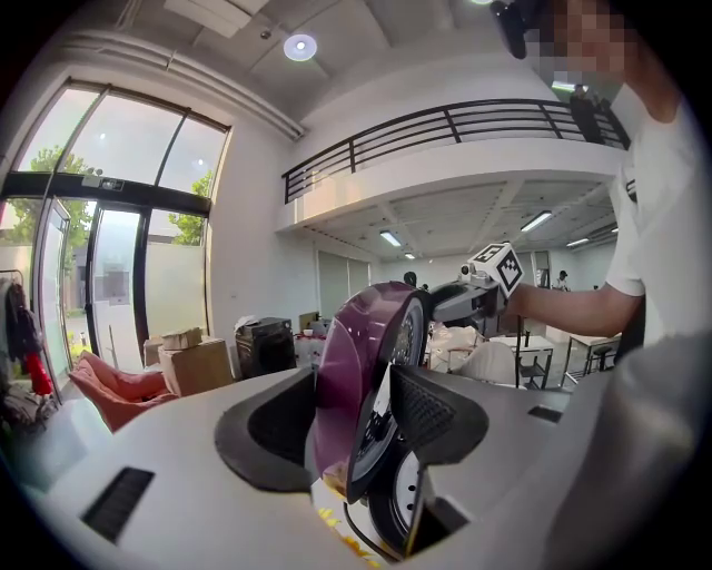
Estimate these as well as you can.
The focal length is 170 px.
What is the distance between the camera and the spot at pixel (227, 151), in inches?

79.1 in

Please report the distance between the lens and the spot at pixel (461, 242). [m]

4.747 m

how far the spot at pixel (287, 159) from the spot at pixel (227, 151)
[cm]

144.2 cm

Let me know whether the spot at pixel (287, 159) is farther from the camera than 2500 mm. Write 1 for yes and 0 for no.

1

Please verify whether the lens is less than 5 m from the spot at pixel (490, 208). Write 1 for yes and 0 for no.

1

